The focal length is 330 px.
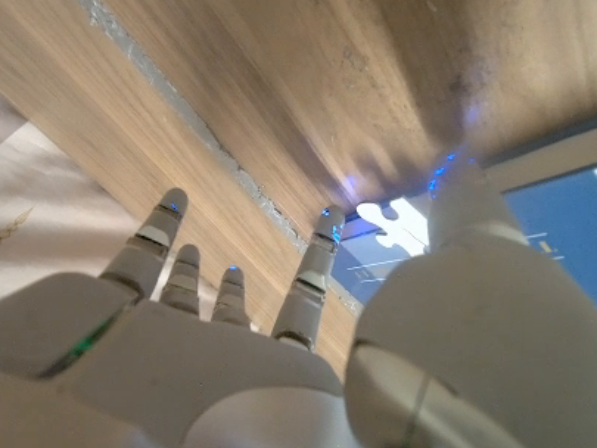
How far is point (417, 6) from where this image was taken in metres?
0.115

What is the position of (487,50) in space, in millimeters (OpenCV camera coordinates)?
(62, -52, 116)

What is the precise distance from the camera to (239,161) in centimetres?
22.6

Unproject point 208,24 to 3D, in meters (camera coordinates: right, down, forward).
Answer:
(-0.043, -0.086, 0.157)

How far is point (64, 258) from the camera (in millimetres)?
366

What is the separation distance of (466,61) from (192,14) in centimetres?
12.1

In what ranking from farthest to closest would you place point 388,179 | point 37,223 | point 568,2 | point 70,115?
1. point 37,223
2. point 70,115
3. point 388,179
4. point 568,2

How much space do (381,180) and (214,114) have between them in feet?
0.348

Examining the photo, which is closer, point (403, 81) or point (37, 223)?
point (403, 81)

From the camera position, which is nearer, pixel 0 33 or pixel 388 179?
pixel 388 179

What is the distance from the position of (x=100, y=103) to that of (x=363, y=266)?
23.2 cm

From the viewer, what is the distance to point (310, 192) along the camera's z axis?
0.700 feet

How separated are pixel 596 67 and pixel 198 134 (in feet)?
0.650

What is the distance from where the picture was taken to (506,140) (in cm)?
13.3

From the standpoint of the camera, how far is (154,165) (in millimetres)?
292

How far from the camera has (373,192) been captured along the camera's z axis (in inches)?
7.36

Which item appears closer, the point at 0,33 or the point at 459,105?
the point at 459,105

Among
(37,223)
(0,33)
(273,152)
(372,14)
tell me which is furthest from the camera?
(37,223)

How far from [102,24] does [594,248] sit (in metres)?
0.256

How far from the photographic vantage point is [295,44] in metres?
0.145

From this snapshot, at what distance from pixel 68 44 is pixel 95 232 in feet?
0.766

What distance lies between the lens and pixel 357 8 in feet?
0.406

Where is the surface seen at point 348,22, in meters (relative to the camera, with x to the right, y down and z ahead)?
(0.018, -0.069, 0.129)
